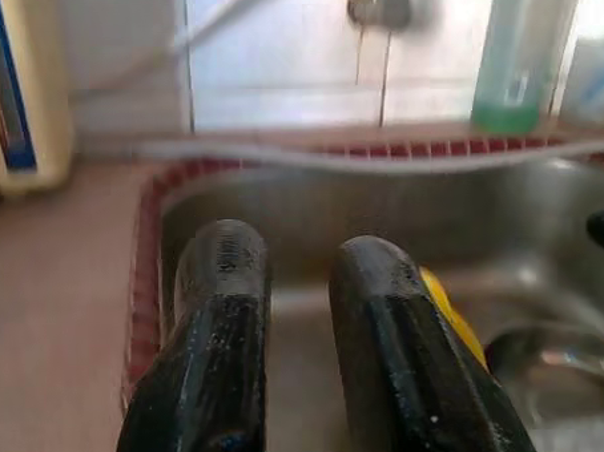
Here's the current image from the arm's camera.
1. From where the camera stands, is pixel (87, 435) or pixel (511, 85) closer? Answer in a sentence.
Checking pixel (87, 435) against pixel (511, 85), the one with less depth is pixel (87, 435).
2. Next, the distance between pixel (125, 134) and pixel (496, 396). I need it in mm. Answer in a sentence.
The distance of pixel (125, 134) from pixel (496, 396) is about 468 mm.
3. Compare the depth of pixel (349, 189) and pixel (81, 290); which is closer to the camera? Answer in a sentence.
Of pixel (349, 189) and pixel (81, 290), the lower depth value goes to pixel (81, 290).
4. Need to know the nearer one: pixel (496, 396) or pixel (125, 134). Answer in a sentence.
Depth-wise, of pixel (496, 396) and pixel (125, 134), the nearer is pixel (496, 396).
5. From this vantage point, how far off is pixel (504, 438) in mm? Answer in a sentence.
Relative to the camera, pixel (504, 438) sits at a depth of 60 mm.
